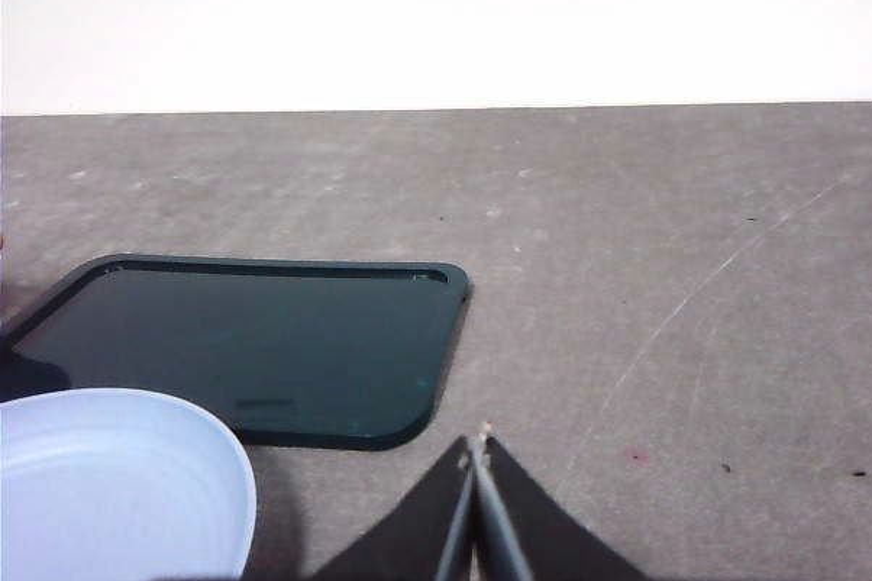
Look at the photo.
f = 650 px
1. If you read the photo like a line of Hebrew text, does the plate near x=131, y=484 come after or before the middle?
After.
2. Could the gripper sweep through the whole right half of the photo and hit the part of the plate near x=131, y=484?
No.
